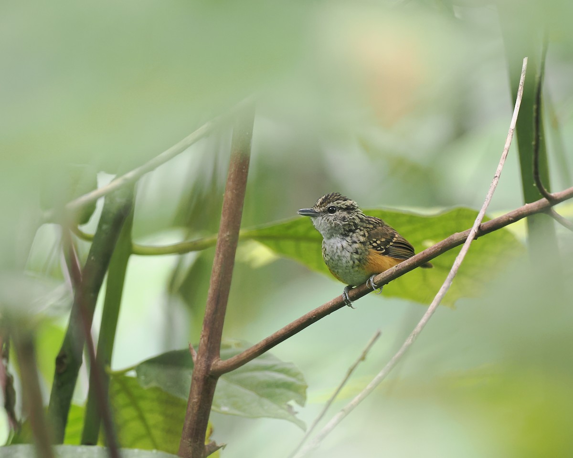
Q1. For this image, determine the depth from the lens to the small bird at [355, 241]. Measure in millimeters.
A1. 693 mm

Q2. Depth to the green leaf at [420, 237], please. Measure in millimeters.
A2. 593 mm

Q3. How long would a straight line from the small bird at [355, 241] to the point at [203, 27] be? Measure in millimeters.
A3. 448 mm

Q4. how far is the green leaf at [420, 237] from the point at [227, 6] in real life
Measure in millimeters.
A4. 359 mm

